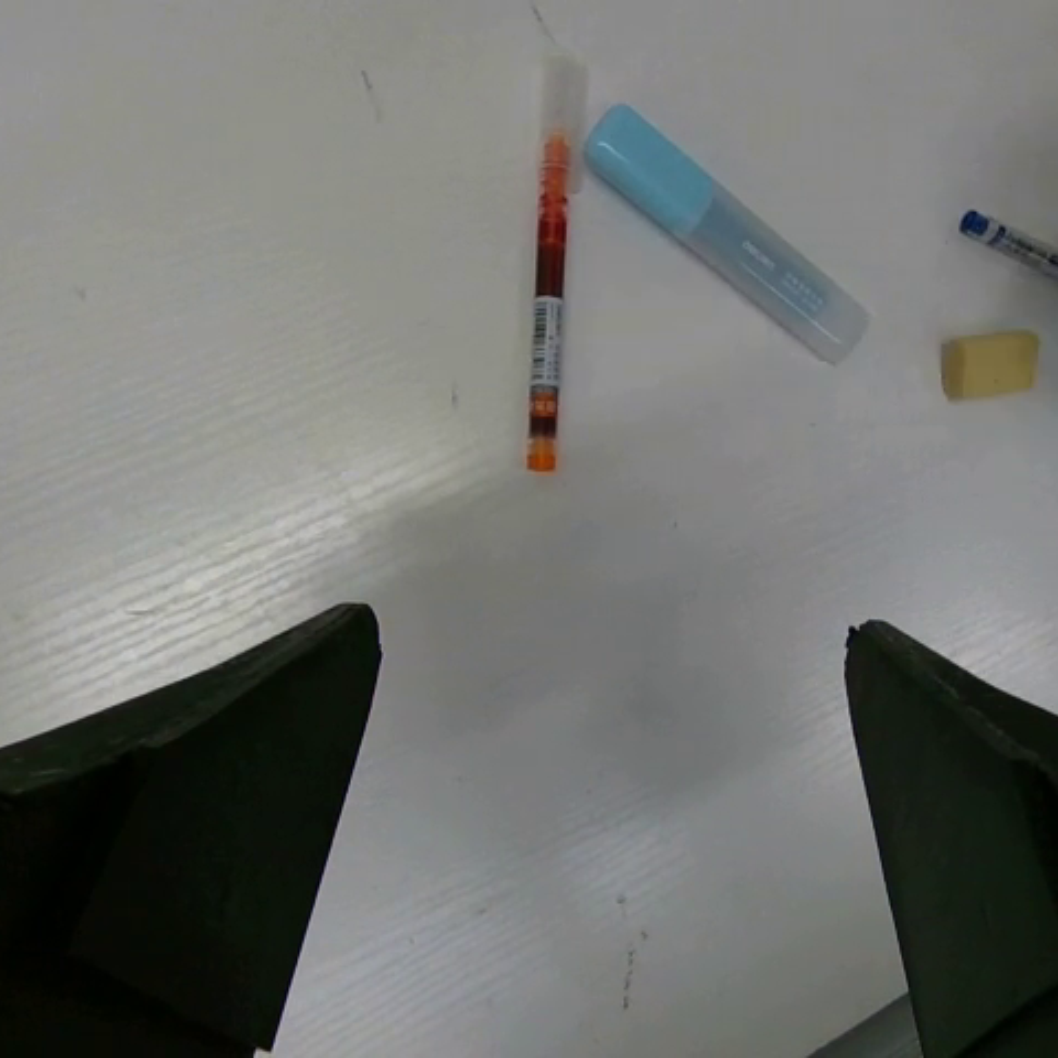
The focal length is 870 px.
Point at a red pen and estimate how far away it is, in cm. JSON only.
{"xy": [565, 76], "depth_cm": 29.6}
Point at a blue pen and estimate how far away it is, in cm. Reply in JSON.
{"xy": [1034, 254], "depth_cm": 33.9}
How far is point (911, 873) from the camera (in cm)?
11.4
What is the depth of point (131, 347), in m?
0.26
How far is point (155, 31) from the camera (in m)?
0.26
